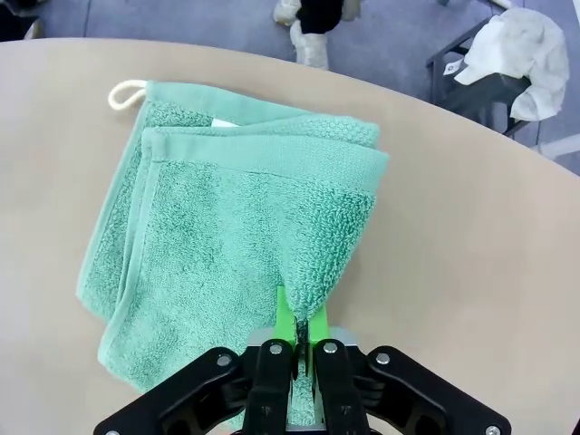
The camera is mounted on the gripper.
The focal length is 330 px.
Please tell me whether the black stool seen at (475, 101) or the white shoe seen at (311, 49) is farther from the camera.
The white shoe
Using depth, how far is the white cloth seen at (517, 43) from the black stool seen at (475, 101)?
229 millimeters
